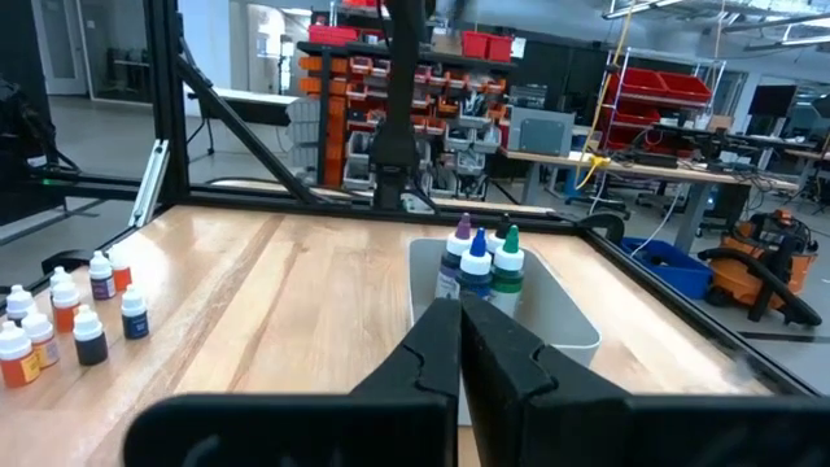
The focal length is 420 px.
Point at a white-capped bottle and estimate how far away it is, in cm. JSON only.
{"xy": [134, 309], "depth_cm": 35.9}
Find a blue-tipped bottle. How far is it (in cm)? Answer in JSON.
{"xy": [474, 278], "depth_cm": 37.8}
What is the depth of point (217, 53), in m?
4.48
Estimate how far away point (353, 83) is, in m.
2.34
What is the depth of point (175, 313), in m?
0.41
